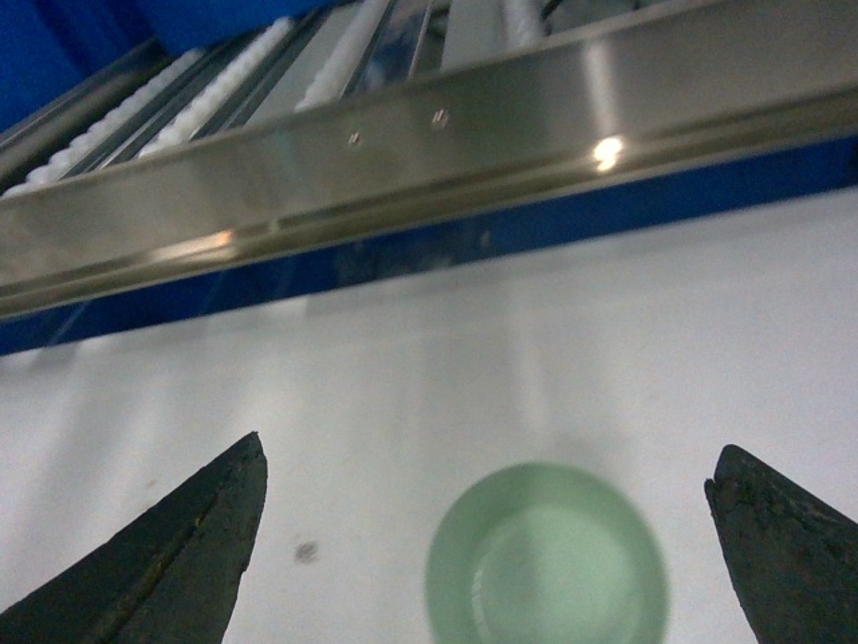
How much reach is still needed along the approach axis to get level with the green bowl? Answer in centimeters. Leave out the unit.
13.0
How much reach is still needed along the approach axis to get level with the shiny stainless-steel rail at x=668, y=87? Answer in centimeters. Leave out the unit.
27.2
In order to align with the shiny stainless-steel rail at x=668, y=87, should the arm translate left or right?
right
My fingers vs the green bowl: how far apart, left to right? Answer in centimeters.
right: 4.9
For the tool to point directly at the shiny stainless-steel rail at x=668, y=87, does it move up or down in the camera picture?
up
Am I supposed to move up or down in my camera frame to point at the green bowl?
down
